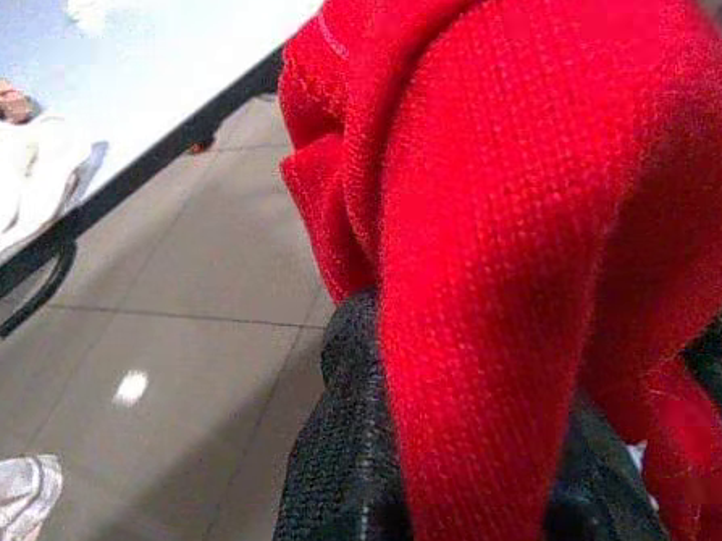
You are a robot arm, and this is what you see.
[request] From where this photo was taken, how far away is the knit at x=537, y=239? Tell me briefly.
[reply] Roughly 5.0 cm from the viewpoint.
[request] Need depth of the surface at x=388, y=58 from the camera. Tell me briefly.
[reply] Roughly 5.7 cm.
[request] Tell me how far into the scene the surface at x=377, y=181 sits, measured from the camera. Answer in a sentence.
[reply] It's about 6.3 cm away.
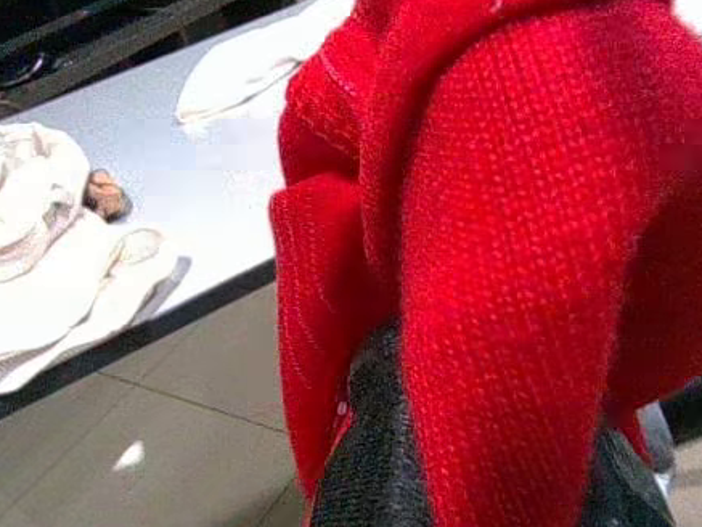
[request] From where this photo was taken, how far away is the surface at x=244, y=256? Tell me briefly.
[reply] Roughly 42.7 cm from the viewpoint.
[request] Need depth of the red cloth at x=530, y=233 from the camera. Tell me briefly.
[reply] Roughly 4.9 cm.
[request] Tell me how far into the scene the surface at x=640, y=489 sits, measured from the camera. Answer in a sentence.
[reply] It's about 6.4 cm away.
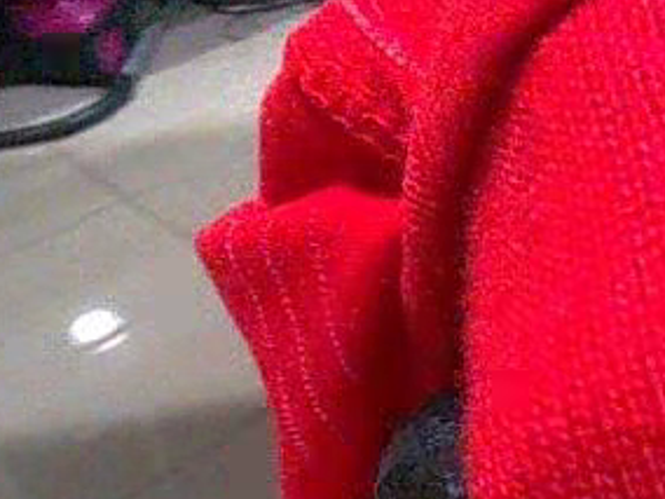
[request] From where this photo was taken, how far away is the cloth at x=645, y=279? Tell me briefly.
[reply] Roughly 5.0 cm from the viewpoint.
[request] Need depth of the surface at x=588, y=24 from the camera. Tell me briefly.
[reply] Roughly 5.4 cm.
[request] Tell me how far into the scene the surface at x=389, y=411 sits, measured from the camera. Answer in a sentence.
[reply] It's about 10.2 cm away.
